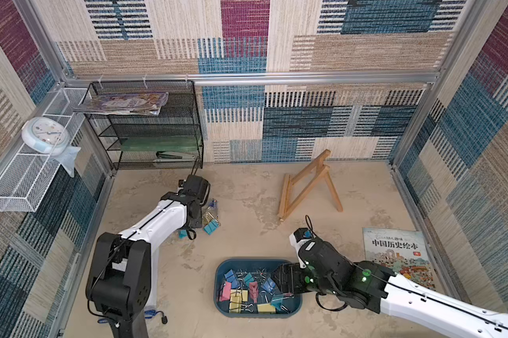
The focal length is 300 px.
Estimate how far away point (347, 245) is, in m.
1.000
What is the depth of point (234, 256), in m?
0.962
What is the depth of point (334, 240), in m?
1.002
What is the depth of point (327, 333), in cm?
82.7
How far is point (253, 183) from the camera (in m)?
1.161
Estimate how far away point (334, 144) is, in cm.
121.0
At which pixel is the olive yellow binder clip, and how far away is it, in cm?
(263, 308), 84.9 cm
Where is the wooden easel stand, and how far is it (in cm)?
(293, 190), 109.4 cm
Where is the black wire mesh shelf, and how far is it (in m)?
(140, 126), 1.123 m
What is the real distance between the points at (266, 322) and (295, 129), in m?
0.695
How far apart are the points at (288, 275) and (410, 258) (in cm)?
49.4
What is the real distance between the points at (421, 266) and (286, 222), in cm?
43.7
